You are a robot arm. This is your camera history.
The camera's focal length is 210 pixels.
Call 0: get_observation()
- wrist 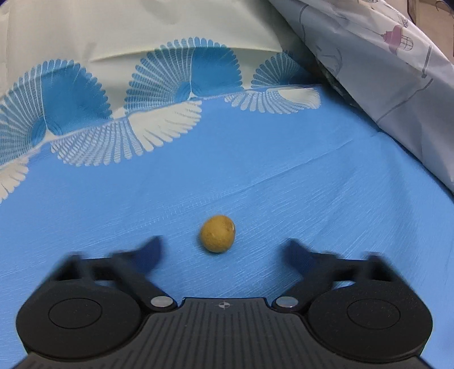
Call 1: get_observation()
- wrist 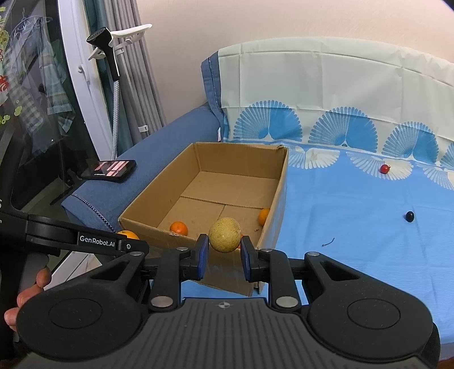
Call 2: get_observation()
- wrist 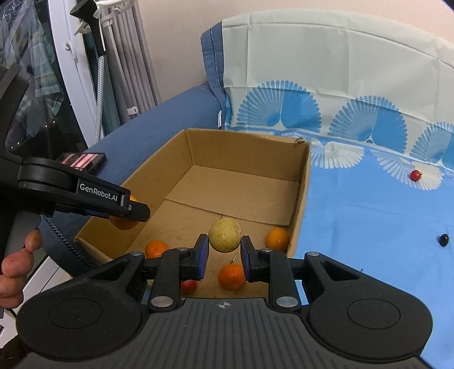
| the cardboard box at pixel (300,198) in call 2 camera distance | 29 centimeters. |
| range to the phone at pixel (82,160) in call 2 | 34 centimeters. |
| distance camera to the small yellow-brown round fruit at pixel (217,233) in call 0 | 14 centimeters. |
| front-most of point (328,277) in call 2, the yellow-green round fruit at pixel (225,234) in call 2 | Point (328,277) in call 2. |
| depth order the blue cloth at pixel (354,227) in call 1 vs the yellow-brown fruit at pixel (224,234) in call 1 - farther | The blue cloth. |
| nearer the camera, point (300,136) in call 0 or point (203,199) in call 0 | Point (203,199) in call 0. |
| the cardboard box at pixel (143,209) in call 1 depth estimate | 45 centimeters. |
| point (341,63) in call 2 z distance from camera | 46 centimeters. |
